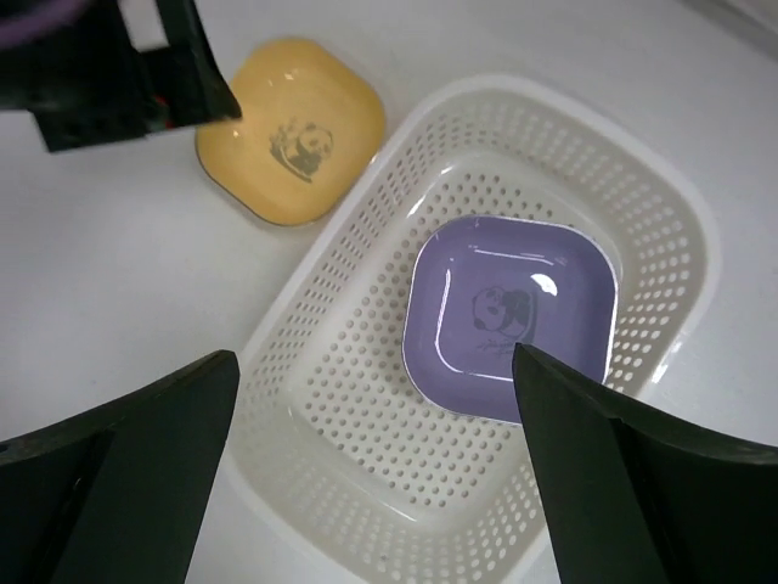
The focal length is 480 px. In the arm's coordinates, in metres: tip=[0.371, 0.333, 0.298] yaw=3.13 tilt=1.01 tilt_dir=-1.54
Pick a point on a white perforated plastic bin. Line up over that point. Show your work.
White perforated plastic bin: at (409, 492)
Where the gripper would land: (403, 359)
Gap right in the image ≈ 0.000 m
Gap up in the image ≈ -0.109 m
Image right, in the arm's axes = (cos(yaw), sin(yaw)) = (cos(3.13), sin(3.13)) = (-1.000, 0.012)
Image up, in the arm's axes = (-sin(yaw), cos(yaw)) = (-0.012, -1.000)
Move = gap right × image right + gap up × image up = 0.000 × (-1.000, 0.012) + (-0.109) × (-0.012, -1.000) = (0.001, 0.109) m
Target = tip + move = (0.371, 0.333) + (0.001, 0.109) = (0.372, 0.442) m
Distance to move = √(0.001² + 0.109²) = 0.109 m
Lined up before the move (within 0.02 m)? 0.109 ≥ 0.02, so no
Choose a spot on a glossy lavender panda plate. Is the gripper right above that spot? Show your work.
Glossy lavender panda plate: at (501, 282)
Where the gripper would land: (403, 359)
Gap right in the image ≈ 0.076 m
Gap up in the image ≈ 0.059 m
Image right, in the arm's axes = (cos(yaw), sin(yaw)) = (cos(3.13), sin(3.13)) = (-1.000, 0.012)
Image up, in the arm's axes = (-sin(yaw), cos(yaw)) = (-0.012, -1.000)
Move = gap right × image right + gap up × image up = 0.076 × (-1.000, 0.012) + 0.059 × (-0.012, -1.000) = (-0.077, -0.058) m
Target = tip + move = (0.371, 0.333) + (-0.077, -0.058) = (0.294, 0.275) m
Distance to move = √((-0.077)² + (-0.058)²) = 0.096 m
Lined up (within 0.02 m)? 0.096 ≥ 0.02, so no
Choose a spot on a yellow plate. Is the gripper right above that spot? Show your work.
Yellow plate: at (309, 133)
Where the gripper would land: (403, 359)
Gap right in the image ≈ -0.084 m
Gap up in the image ≈ 0.199 m
Image right, in the arm's axes = (cos(yaw), sin(yaw)) = (cos(3.13), sin(3.13)) = (-1.000, 0.012)
Image up, in the arm's axes = (-sin(yaw), cos(yaw)) = (-0.012, -1.000)
Move = gap right × image right + gap up × image up = -0.084 × (-1.000, 0.012) + 0.199 × (-0.012, -1.000) = (0.082, -0.200) m
Target = tip + move = (0.371, 0.333) + (0.082, -0.200) = (0.453, 0.133) m
Distance to move = √(0.082² + (-0.200)²) = 0.216 m
Lined up (within 0.02 m)? 0.216 ≥ 0.02, so no
